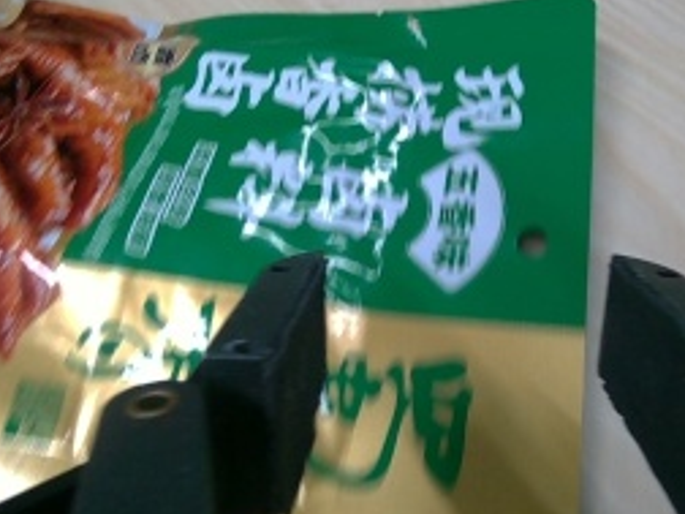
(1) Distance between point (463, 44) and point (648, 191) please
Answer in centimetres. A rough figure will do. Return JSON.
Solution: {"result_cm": 7}
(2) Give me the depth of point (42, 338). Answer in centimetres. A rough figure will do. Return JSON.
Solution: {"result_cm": 16}
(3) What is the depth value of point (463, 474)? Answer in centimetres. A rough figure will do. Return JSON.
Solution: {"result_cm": 13}
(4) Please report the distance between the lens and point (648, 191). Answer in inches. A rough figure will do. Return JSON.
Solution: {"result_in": 6}
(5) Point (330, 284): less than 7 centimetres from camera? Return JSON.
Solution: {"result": false}
